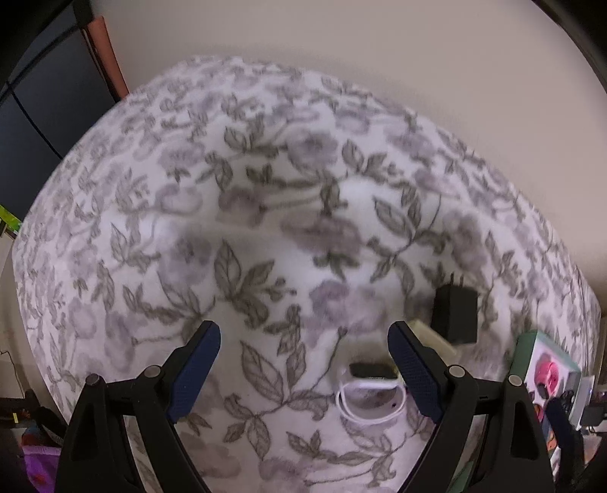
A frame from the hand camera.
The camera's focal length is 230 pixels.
Query: Taking depth into account, what's the distance between the floral blanket at (x=288, y=212) and the black plug adapter at (x=455, y=315)? Round it.
Result: 18 centimetres
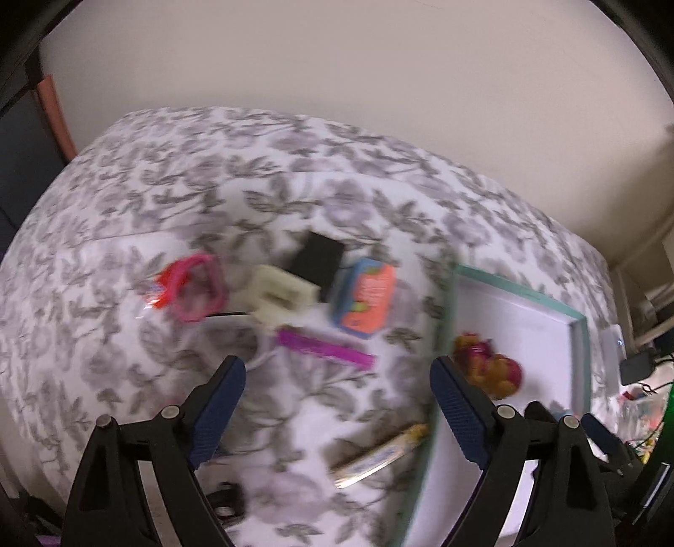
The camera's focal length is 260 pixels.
Query: Taking depth into account, what's the distance between pixel (x=338, y=382) and the purple bar at (x=324, y=349)? Round it.
Result: 3 centimetres
